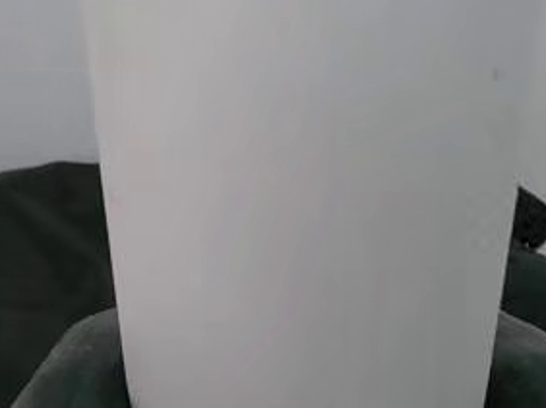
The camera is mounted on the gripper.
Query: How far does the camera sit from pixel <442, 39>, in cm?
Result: 5.7 centimeters
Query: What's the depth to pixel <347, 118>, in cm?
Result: 5.7 centimeters
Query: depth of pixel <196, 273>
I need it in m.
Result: 0.060 meters
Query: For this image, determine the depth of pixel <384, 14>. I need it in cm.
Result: 5.6 centimeters
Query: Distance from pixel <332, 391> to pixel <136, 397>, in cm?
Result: 1.9 centimeters
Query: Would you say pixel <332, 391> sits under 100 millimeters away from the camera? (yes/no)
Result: Yes
